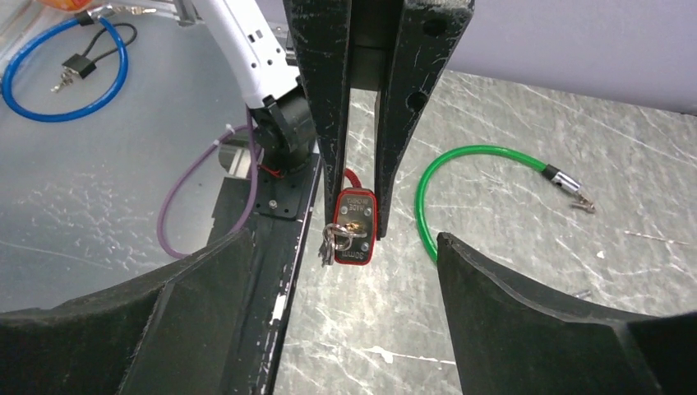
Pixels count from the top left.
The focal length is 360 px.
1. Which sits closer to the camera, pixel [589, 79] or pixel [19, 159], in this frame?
Pixel [19, 159].
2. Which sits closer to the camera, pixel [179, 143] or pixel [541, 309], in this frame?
Pixel [541, 309].
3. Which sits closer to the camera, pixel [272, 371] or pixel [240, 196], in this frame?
Pixel [272, 371].
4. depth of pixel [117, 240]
0.464 m.
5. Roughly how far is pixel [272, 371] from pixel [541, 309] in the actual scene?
0.416 m.
